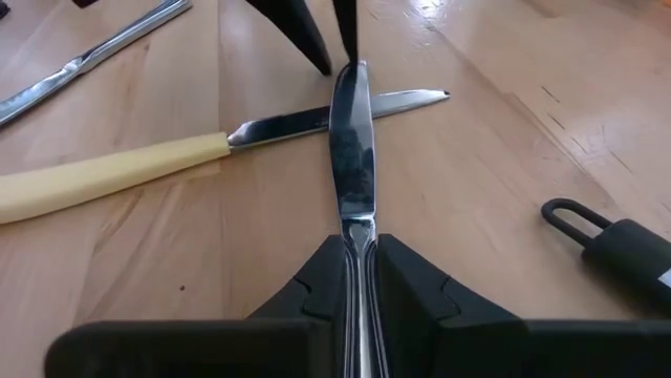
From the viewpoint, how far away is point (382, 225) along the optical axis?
0.093 metres

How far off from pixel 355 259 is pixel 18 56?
0.612ft

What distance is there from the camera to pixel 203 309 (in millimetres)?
82

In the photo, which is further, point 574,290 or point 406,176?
point 406,176

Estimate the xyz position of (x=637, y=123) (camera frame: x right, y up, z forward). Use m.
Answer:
(0.103, 0.023, 0.113)

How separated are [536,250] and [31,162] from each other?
156 mm

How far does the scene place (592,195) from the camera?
0.302 ft

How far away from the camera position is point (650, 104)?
11.9 centimetres

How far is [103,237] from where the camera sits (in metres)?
0.094

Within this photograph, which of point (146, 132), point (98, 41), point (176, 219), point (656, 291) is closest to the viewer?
point (656, 291)

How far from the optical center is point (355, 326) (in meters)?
0.080

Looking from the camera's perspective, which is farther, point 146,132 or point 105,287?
point 146,132

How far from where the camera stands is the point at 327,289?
6.9 centimetres

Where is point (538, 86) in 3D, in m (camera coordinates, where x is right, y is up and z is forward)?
(0.077, 0.039, 0.125)

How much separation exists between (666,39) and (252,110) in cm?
17.8

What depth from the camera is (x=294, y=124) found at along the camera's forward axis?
0.384ft

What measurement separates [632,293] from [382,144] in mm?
74

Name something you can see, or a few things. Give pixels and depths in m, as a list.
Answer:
- cream-handled knife (106, 173): 0.102 m
